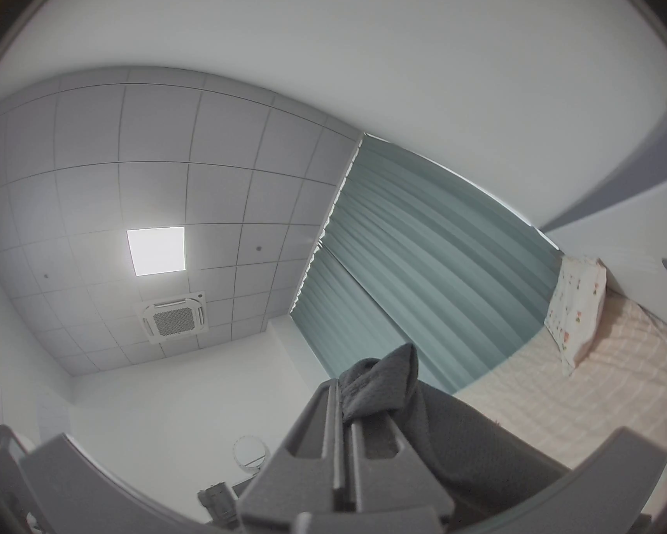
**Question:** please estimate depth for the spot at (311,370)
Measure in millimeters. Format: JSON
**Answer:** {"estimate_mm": 3146}

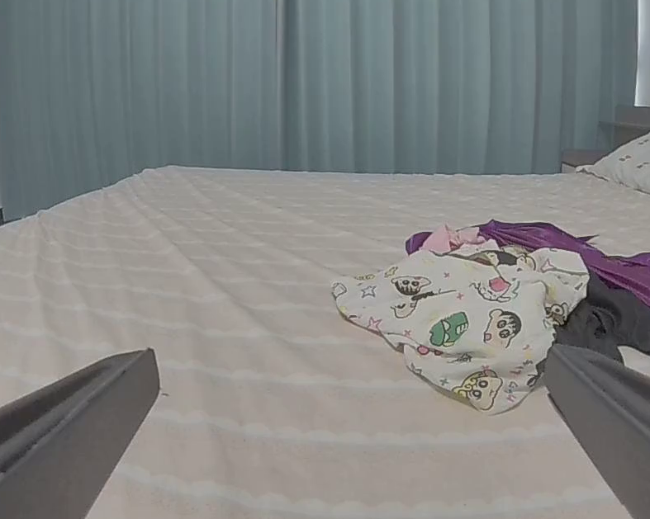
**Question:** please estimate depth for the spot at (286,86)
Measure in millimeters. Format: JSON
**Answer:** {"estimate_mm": 1724}

